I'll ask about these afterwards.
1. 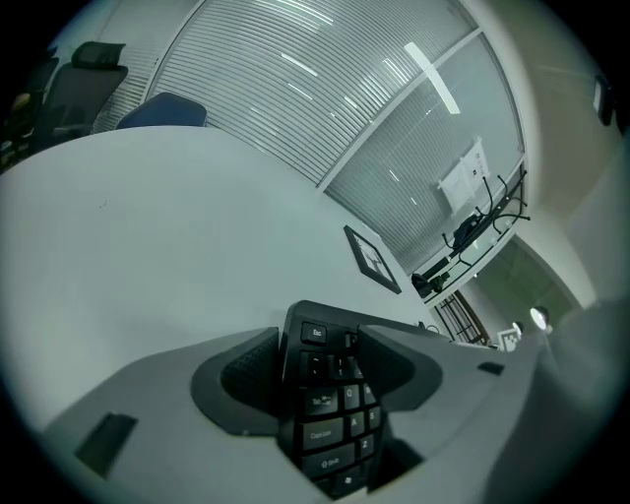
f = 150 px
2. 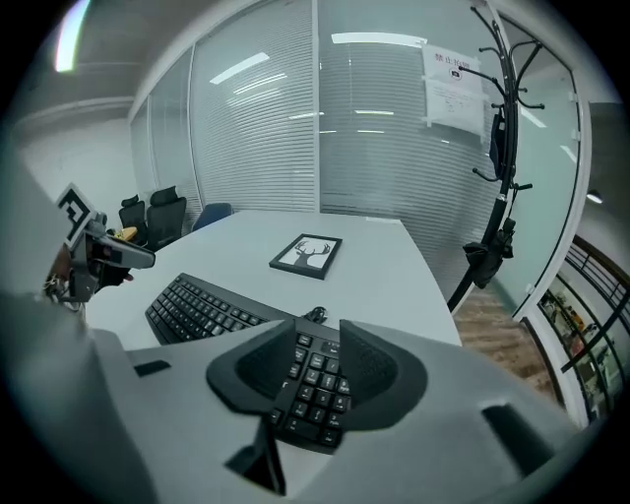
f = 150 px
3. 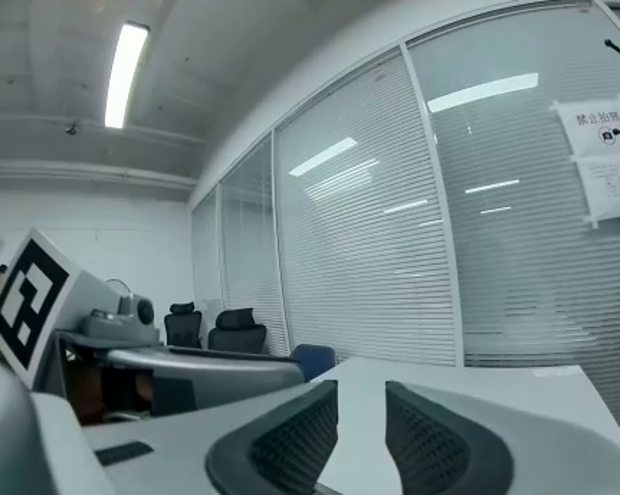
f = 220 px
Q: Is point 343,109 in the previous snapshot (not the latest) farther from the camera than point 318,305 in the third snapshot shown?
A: no
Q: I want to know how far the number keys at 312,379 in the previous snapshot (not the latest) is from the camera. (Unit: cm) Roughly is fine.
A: approx. 13 centimeters
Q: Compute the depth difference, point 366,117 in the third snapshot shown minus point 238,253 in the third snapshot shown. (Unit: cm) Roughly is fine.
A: approx. -98 centimeters
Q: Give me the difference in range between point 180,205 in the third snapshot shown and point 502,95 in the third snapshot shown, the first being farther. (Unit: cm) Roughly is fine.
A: approx. 282 centimeters
